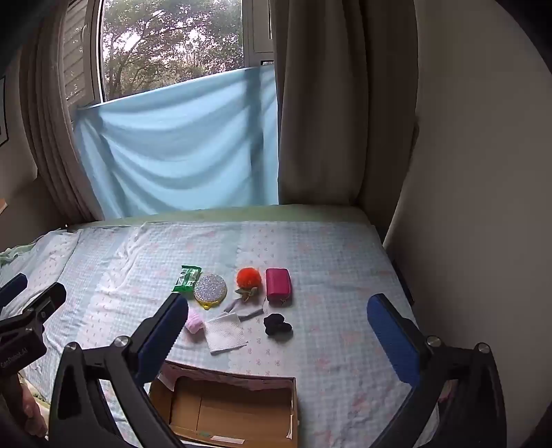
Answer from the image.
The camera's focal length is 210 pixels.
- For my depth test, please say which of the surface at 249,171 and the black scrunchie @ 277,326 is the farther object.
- the surface at 249,171
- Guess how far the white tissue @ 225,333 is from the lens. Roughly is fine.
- 51 cm
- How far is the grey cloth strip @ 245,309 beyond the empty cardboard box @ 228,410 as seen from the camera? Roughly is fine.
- 21 cm
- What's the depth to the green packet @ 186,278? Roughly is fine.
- 62 cm
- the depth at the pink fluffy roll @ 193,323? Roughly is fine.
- 49 cm
